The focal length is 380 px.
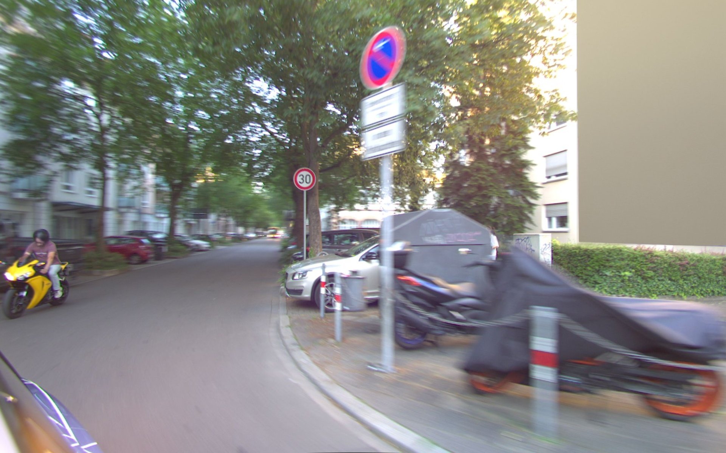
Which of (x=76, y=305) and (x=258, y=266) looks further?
(x=258, y=266)

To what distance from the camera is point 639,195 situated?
16.1 metres

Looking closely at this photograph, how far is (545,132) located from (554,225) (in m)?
14.8

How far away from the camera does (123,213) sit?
31.0 metres

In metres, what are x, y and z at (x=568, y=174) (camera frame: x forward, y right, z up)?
(20.63, 11.54, 2.71)

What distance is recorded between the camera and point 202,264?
21.4 m

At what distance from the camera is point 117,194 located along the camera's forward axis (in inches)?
1206

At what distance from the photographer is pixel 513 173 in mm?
21212

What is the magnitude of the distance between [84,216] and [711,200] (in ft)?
120

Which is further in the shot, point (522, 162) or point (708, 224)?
point (522, 162)

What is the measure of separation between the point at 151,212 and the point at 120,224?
6.93 metres

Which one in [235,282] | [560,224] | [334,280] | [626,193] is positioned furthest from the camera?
[560,224]

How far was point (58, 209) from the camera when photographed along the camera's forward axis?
25.0m

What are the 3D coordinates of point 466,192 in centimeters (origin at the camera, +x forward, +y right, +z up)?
(1905, 550, 161)

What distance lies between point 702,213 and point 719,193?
0.92 m

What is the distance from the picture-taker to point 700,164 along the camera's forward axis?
13881mm

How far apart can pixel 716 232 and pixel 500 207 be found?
379 inches

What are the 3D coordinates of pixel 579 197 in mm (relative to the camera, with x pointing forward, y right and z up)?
(19442, 11470, 1359)

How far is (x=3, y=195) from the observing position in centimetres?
1831

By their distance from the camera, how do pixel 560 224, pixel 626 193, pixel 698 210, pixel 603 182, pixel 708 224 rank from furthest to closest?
pixel 560 224 → pixel 603 182 → pixel 626 193 → pixel 698 210 → pixel 708 224

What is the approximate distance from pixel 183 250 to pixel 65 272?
19263 millimetres

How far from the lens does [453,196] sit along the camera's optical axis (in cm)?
2053

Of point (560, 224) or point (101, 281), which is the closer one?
point (101, 281)
